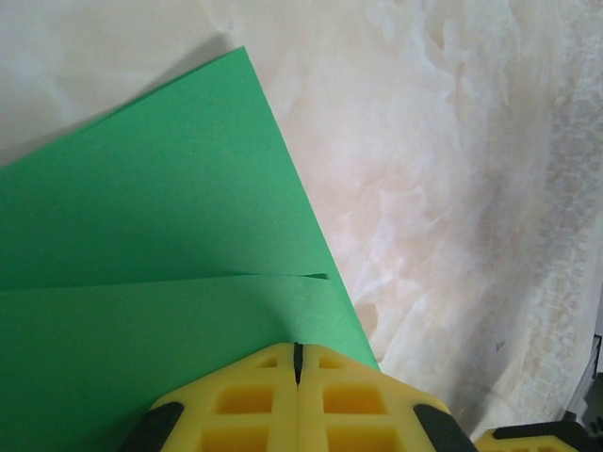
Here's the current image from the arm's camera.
[INFO] depth to the spot at pixel x=463, y=408 (millimeters): 195
[INFO] the spot at pixel x=202, y=369 depth (from camera) (millimeters): 74
[INFO] the spot at pixel x=557, y=91 distance from viewpoint (millimeters): 232
[INFO] viewer distance to the spot at pixel x=103, y=234 (millimeters): 61
[INFO] nearest to cam (the spot at pixel x=329, y=235|the spot at pixel x=211, y=175): spot at pixel x=211, y=175
[INFO] estimated depth of the spot at pixel x=316, y=43 (millimeters): 87
